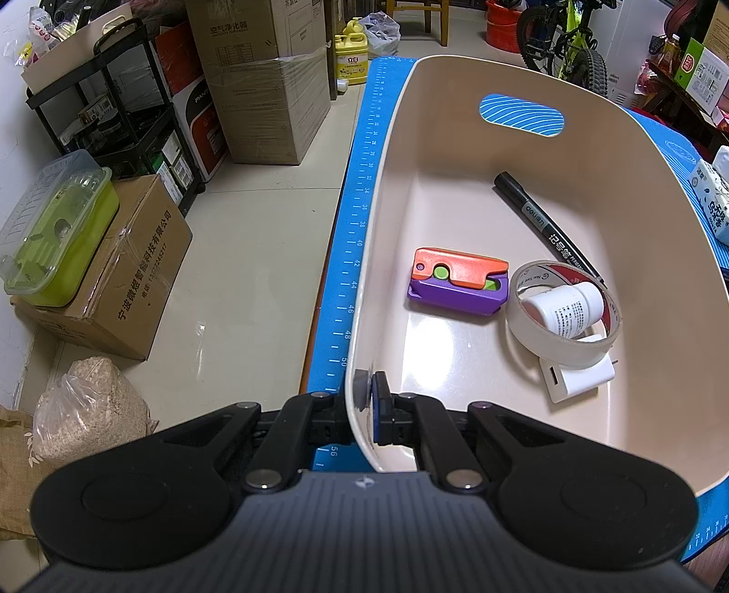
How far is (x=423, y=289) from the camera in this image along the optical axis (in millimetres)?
224

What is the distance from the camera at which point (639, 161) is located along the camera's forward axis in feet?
0.63

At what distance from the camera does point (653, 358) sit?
0.548 ft

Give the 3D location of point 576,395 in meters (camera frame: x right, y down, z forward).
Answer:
(0.136, 0.063, 0.183)

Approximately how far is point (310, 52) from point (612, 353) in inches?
40.58

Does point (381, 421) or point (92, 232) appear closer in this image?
point (381, 421)

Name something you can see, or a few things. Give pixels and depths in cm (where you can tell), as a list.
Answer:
- small white bottle [567, 310]: 18.7 cm
- white charger [578, 381]: 18.2 cm
- black shelf [122, 99]
- cream plastic bin [457, 90]: 23.8 cm
- black marker [544, 223]: 26.0 cm

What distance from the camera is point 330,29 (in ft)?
3.02

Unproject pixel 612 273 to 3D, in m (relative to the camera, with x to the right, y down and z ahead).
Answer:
(0.210, -0.019, 0.233)

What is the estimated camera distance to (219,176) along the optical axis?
99.3 cm

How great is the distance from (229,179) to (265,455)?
1081 mm

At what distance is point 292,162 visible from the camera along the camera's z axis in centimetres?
98.9

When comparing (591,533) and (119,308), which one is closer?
(591,533)

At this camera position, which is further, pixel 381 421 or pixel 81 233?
pixel 81 233

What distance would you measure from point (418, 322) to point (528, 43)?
110.4 cm

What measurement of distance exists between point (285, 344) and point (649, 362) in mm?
656

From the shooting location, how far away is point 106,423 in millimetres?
477

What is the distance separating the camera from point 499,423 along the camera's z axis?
7.9 centimetres
